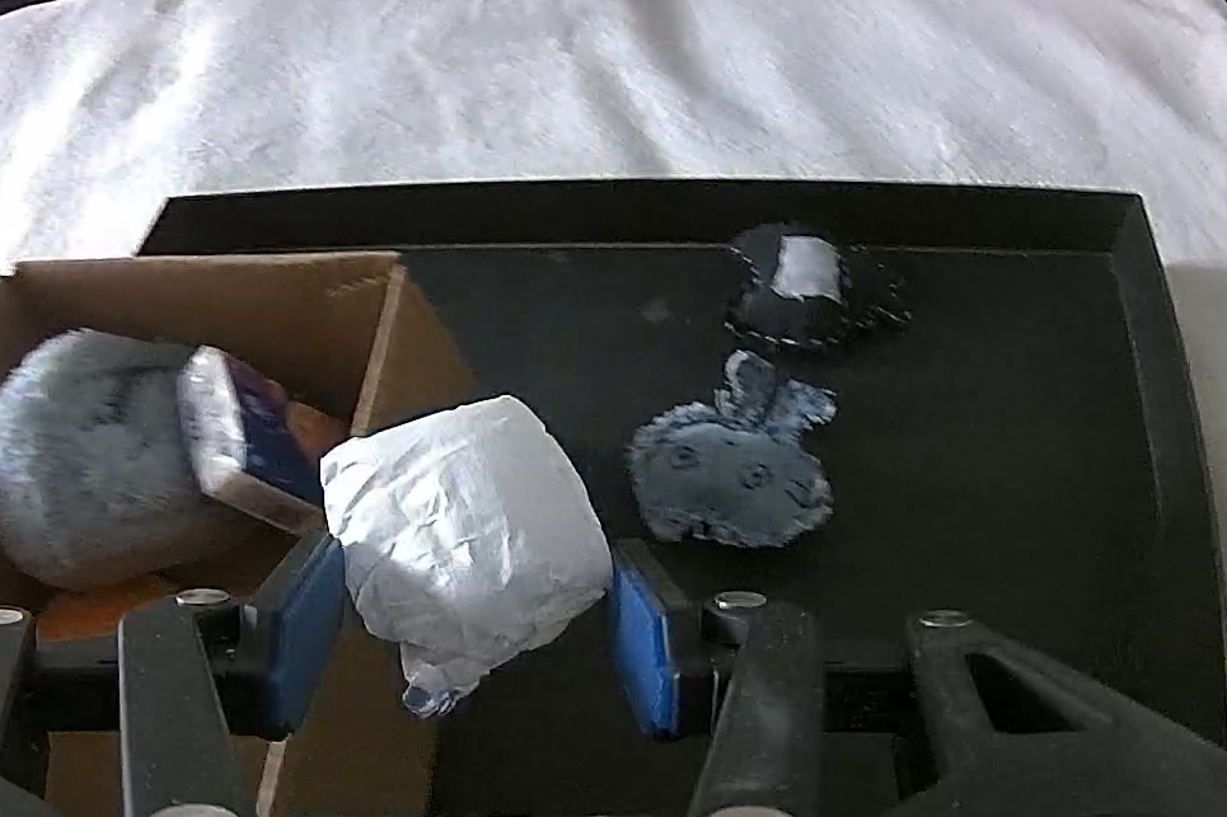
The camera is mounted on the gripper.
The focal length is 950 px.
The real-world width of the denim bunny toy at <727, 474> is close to 2 inches.
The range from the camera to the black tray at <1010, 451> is 10 inches.
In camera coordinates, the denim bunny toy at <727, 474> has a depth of 11 inches.
